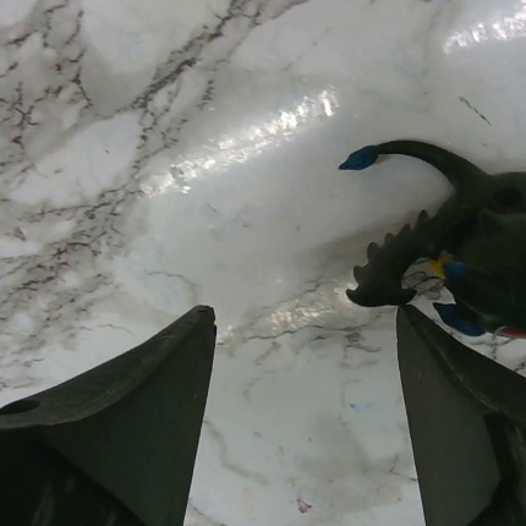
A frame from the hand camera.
(1) Looking at the image, how far left or right of the fingertips is the black toy in centimeters?
Solution: Right 5.3 cm
